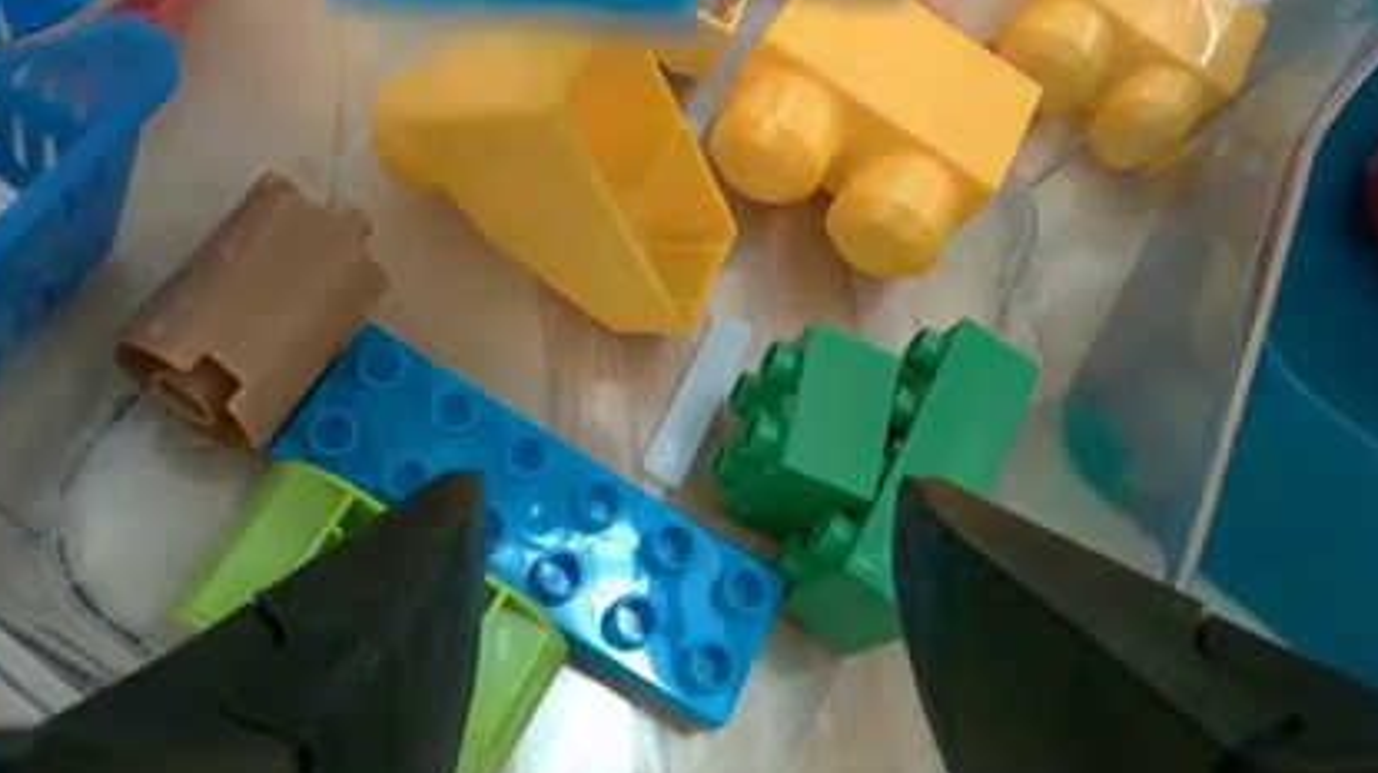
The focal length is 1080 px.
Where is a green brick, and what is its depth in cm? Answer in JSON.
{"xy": [971, 376], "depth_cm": 21.5}
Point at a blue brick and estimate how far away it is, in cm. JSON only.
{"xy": [662, 598], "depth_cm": 20.3}
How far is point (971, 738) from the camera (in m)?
0.088
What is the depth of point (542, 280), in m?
0.225
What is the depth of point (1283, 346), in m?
0.295
